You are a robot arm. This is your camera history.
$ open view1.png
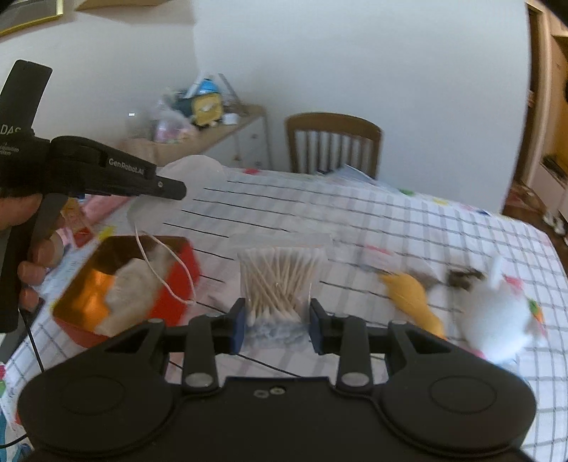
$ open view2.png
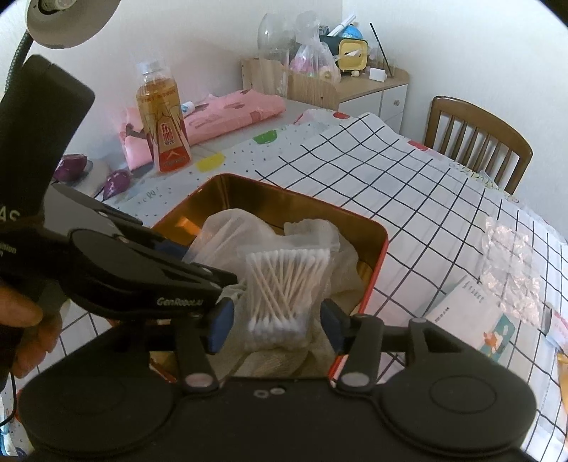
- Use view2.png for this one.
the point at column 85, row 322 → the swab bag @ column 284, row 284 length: 22 centimetres
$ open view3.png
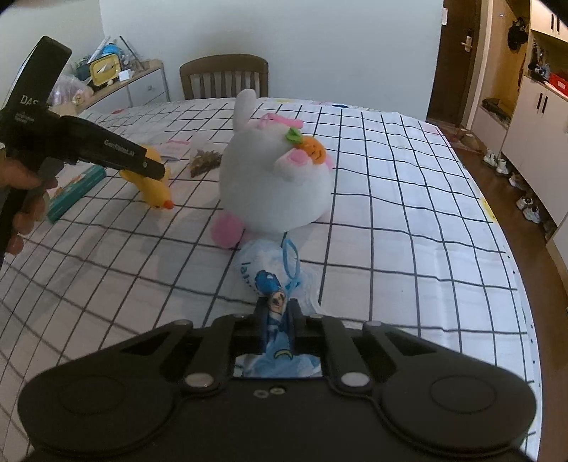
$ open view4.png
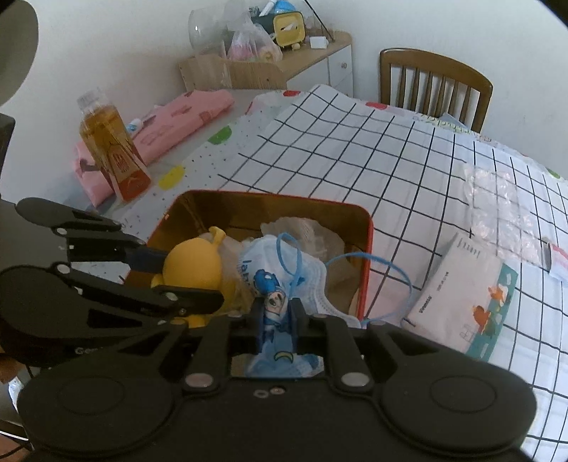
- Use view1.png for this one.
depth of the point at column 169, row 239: 38 centimetres
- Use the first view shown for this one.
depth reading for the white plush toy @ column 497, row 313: 20 centimetres
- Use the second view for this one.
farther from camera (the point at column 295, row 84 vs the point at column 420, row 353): The point at column 295, row 84
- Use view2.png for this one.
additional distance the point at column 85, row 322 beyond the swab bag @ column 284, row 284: 4 centimetres
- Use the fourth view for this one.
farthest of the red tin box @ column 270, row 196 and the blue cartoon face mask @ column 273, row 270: The red tin box
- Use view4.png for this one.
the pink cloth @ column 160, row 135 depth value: 45 centimetres
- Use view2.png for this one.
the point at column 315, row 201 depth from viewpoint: 24 centimetres
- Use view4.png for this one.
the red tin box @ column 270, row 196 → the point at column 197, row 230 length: 10 centimetres
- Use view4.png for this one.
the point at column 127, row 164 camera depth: 33 centimetres
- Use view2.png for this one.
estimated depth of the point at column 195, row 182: 37 centimetres
